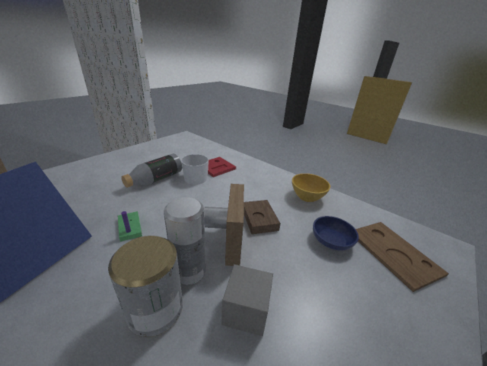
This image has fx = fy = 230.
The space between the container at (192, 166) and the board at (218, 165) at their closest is 0.4 inches.
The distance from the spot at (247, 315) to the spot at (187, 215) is 5.7 inches.
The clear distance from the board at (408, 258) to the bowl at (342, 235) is 0.5 inches.
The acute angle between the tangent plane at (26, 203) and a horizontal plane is 60°.
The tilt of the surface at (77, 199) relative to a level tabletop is 0°.
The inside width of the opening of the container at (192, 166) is 2.6 inches.
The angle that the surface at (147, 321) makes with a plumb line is 0°.
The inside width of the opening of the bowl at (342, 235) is 3.1 inches.
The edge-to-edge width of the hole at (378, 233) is 1.0 inches.
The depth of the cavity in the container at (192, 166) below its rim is 2.1 inches.
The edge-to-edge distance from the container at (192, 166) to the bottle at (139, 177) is 0.4 inches.
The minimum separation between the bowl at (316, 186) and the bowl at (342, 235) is 2.5 inches.
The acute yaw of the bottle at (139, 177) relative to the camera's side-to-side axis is 50°.
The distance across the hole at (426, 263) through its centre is 0.7 inches.
